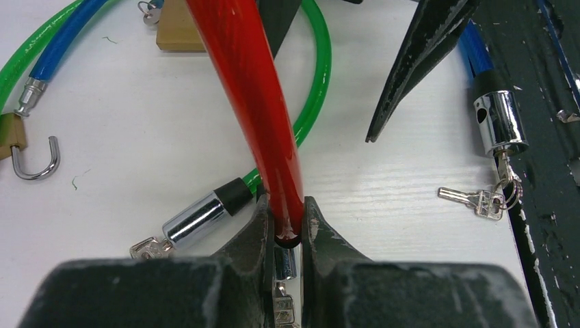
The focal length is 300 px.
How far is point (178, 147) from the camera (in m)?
0.227
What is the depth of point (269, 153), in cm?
7.9
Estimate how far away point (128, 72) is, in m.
0.256
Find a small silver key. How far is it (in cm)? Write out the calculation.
Position in the image: (484, 201)
Endpoints: (438, 191), (500, 207)
Apparent span = √((500 - 438)² + (207 - 191)²) = 64 px
Actual span ≈ 4.0 cm
Depth = focal length × actual span / apparent span = 300 × 4.0 / 64 = 18.8 cm
